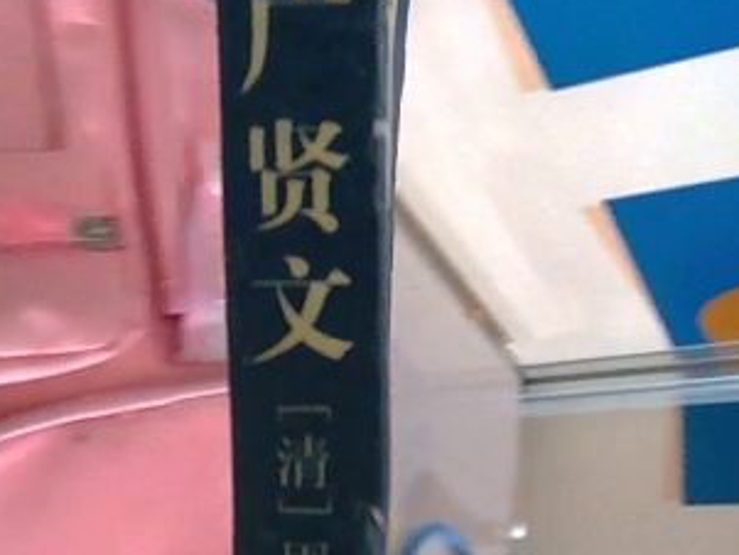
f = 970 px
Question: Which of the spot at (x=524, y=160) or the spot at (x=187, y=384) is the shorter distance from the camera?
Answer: spot at (x=187, y=384)

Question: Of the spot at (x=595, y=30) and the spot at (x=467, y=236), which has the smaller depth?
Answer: spot at (x=595, y=30)

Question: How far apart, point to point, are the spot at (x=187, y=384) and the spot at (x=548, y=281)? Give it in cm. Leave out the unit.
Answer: 54.9

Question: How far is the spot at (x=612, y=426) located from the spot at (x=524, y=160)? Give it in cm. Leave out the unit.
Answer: 35.8

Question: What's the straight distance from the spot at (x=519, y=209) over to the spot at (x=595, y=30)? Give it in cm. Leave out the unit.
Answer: 18.5

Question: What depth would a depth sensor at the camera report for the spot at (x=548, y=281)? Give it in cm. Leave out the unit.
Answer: 81.8

